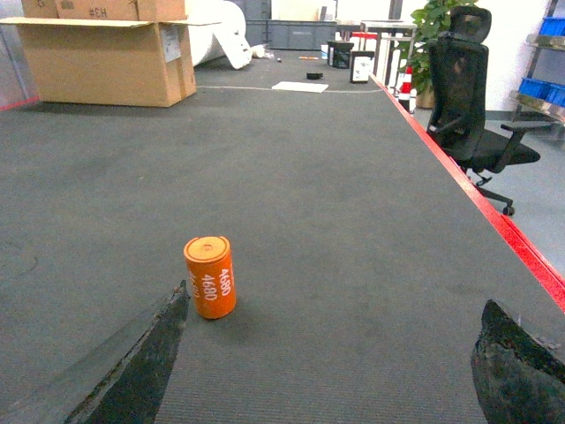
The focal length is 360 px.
### Judging by the image, how wide do you think the orange cap at (x=210, y=276) is?
1.7 inches.

### Before I go further, how long is the orange cap at (x=210, y=276)?
3.5 inches.

### Taking depth into account, what's the distance between the orange cap at (x=210, y=276) and the black office chair at (x=468, y=106)?
73.9 inches.

